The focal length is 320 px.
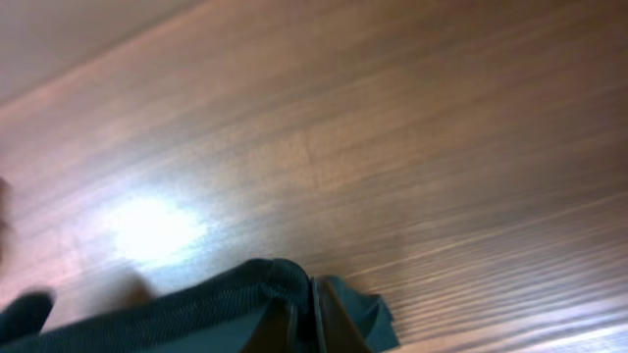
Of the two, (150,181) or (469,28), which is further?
(150,181)

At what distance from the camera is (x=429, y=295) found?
41.6 cm

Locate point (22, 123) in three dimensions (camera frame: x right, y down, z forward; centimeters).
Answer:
(-56.7, -10.3, 61.8)

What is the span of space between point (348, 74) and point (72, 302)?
59.9 cm

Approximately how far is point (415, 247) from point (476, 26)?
0.320 m

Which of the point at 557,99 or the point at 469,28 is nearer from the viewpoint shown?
the point at 557,99

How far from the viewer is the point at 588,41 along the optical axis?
0.410 meters

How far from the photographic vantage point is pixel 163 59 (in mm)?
558

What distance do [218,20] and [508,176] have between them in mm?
512

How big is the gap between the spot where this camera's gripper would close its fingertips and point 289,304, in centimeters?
2.2

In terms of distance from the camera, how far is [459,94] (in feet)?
1.435

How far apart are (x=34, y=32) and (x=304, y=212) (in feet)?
1.704

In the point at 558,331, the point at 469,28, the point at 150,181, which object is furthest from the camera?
the point at 150,181

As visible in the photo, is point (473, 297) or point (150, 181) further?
point (150, 181)

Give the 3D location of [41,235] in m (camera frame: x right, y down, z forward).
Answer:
(-0.490, 0.110, 0.573)

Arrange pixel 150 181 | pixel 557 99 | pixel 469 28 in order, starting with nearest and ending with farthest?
pixel 557 99 < pixel 469 28 < pixel 150 181

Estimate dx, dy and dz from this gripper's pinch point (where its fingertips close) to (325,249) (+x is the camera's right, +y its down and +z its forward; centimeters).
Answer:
(2.1, 7.1, 35.9)

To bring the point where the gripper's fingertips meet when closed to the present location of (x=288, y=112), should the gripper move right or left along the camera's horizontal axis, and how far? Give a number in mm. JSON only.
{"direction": "left", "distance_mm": 33}

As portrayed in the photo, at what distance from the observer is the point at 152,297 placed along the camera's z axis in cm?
50.6

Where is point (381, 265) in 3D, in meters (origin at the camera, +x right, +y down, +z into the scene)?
(0.096, 0.123, 0.434)

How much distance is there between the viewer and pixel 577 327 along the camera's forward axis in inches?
14.79

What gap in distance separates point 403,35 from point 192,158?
1.241ft

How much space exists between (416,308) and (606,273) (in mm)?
225

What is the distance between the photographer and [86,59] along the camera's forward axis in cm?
59.1

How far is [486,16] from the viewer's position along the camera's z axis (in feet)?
1.451

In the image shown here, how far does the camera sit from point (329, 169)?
1.529ft

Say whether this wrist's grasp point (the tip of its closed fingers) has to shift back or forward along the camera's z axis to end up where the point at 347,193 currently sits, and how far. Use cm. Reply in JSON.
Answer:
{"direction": "forward", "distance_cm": 36.1}
